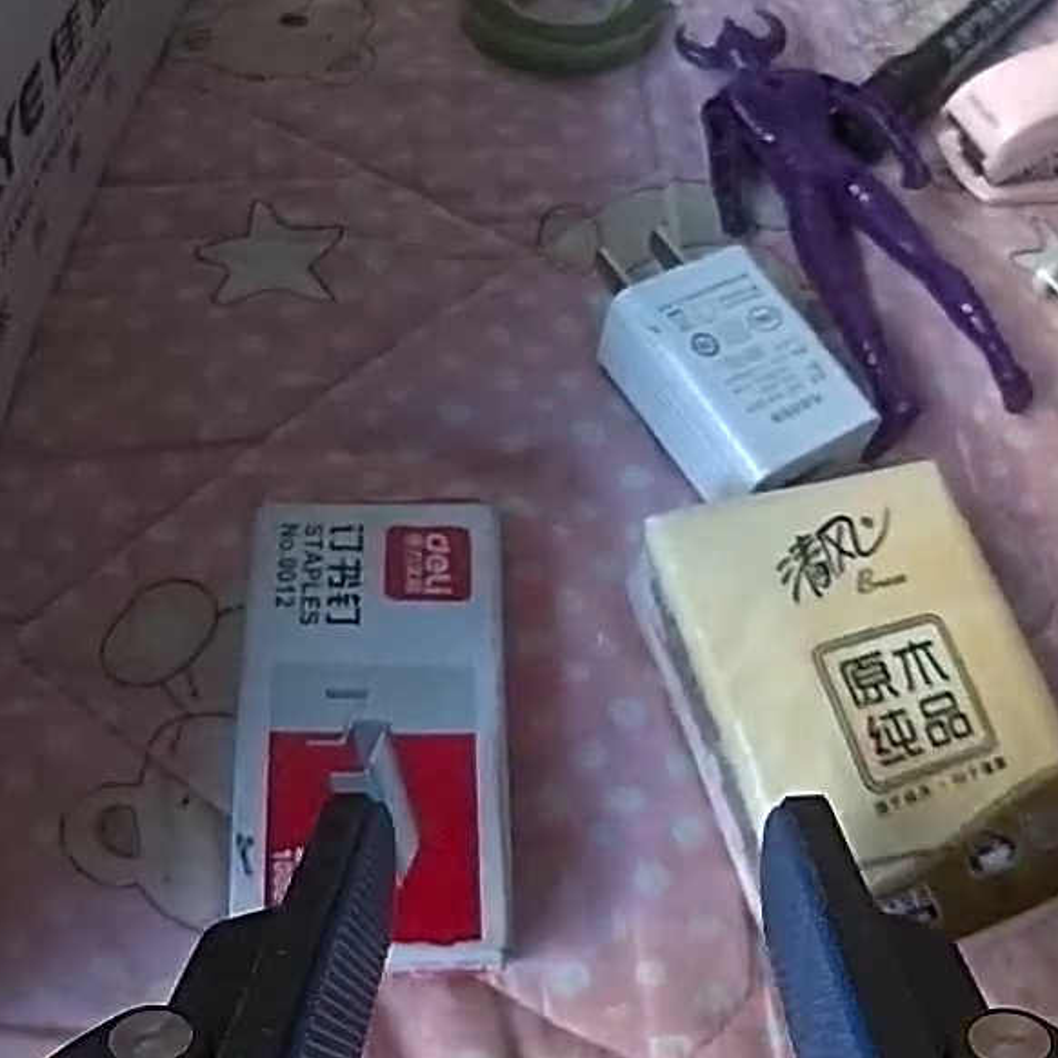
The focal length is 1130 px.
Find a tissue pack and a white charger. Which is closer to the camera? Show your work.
Tissue pack: at (875, 695), depth: about 15.0 cm
White charger: at (738, 368), depth: about 18.3 cm
Comparison: 15.0 < 18.3
Closer: tissue pack
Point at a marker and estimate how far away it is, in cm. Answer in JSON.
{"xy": [966, 31], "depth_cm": 25.9}
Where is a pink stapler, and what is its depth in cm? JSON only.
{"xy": [1057, 113], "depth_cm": 22.1}
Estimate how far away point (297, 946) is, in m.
0.088
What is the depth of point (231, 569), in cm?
17.6
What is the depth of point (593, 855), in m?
0.161
